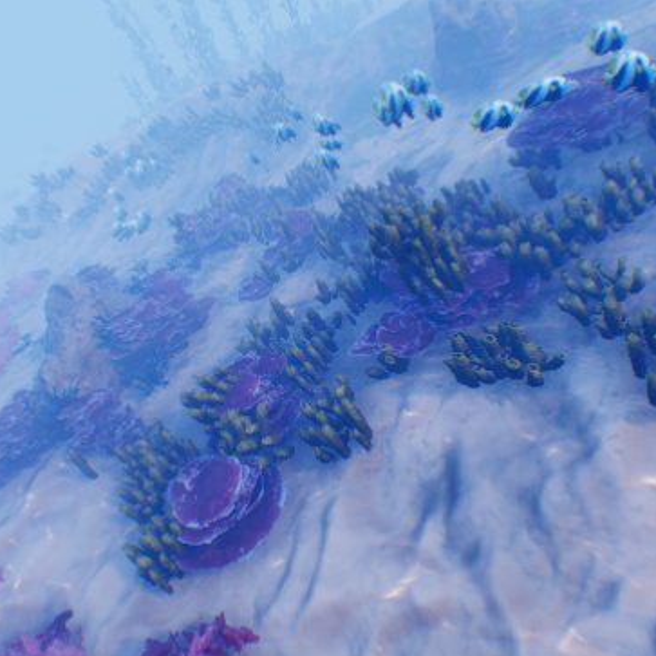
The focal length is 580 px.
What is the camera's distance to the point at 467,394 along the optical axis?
7415 mm

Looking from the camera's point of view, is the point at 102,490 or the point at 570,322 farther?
the point at 102,490

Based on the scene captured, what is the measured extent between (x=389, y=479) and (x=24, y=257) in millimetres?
20824

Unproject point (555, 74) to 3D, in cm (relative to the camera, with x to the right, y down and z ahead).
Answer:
(424, -475, 1144)

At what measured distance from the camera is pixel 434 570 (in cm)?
601

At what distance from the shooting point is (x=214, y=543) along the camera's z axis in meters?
7.22

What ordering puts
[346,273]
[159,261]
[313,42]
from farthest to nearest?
[313,42], [159,261], [346,273]

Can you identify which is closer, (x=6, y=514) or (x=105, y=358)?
(x=6, y=514)

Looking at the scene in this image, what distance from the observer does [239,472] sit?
737 centimetres

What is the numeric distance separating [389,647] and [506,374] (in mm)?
3438

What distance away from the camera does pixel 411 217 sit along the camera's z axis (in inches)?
301

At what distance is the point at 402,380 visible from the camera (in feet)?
26.6

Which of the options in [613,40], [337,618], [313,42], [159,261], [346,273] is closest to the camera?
[337,618]

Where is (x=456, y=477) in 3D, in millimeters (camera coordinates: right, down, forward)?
(1436, 1724, 6679)

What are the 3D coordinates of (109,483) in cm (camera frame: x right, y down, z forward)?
(-367, 261, 931)

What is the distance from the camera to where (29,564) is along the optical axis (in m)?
8.31

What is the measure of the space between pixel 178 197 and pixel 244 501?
15329mm

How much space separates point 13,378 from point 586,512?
13.8 m

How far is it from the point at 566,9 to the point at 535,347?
12.0 m

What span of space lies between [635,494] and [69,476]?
8.72 metres

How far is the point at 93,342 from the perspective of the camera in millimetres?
11603

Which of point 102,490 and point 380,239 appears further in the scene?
point 102,490

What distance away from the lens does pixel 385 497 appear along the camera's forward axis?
691 cm
